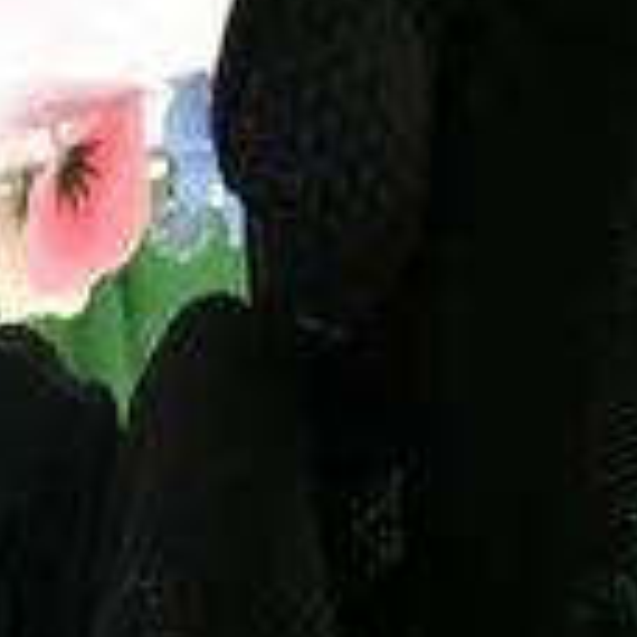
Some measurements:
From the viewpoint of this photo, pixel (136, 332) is 1420mm away.
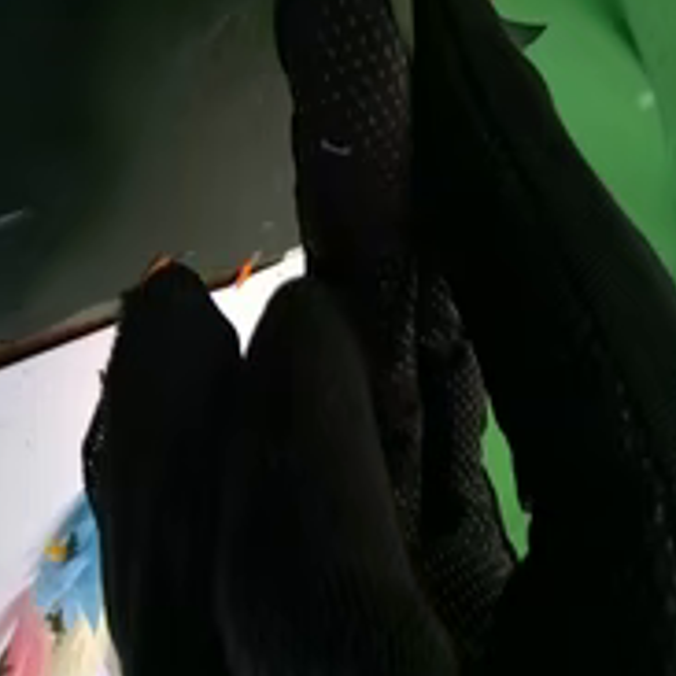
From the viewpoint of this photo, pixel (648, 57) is 1132mm away.
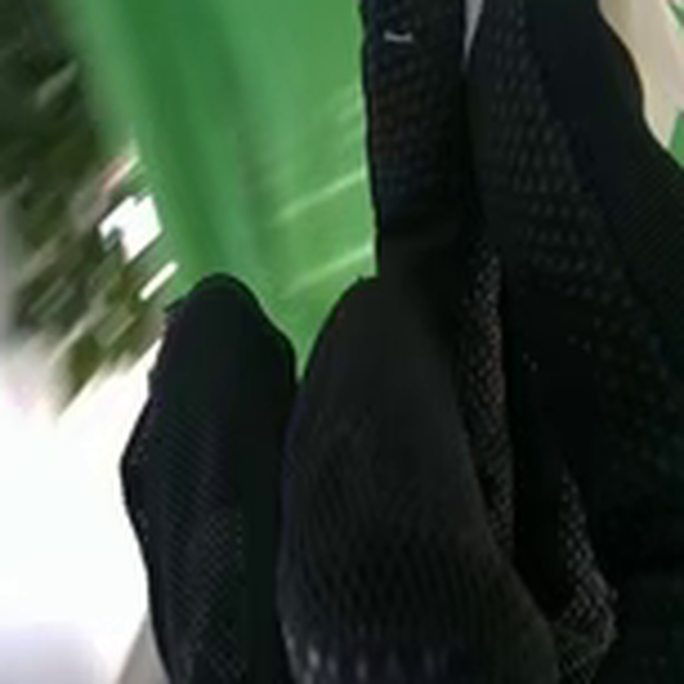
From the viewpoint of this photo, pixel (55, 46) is 2448mm away.
